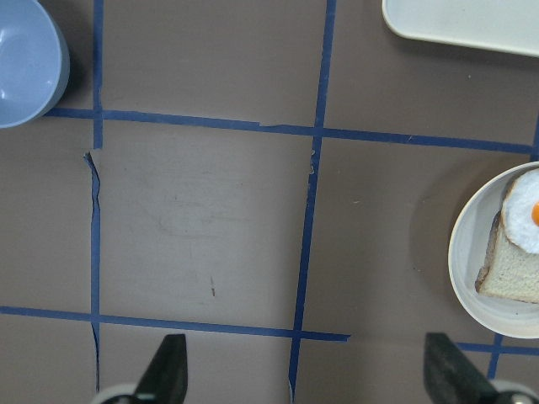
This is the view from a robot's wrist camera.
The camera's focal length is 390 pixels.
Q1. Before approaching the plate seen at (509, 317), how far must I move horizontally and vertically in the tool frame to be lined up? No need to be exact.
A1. right by 26 cm and down by 11 cm

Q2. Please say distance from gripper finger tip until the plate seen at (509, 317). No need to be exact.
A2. 40 cm

